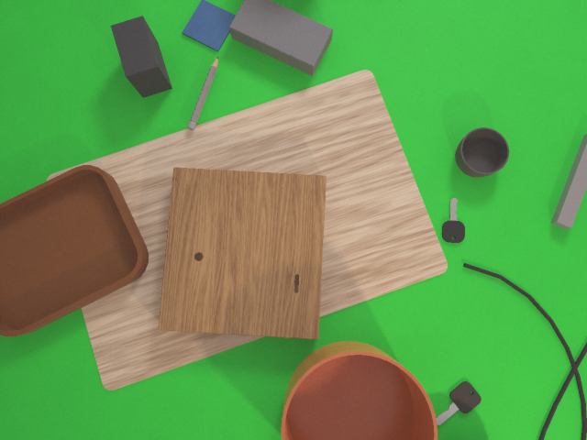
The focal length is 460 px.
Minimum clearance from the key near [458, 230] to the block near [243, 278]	12.7 centimetres
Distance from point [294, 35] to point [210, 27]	10.1 centimetres
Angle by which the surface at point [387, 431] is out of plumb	90°
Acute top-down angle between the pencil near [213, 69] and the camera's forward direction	21°
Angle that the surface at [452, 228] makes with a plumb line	90°
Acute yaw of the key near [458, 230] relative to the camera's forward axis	7°
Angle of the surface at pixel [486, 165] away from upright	90°
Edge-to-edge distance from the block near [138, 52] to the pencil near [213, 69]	3.3 centimetres
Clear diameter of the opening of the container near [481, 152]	4.7 centimetres
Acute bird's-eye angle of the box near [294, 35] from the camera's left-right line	27°
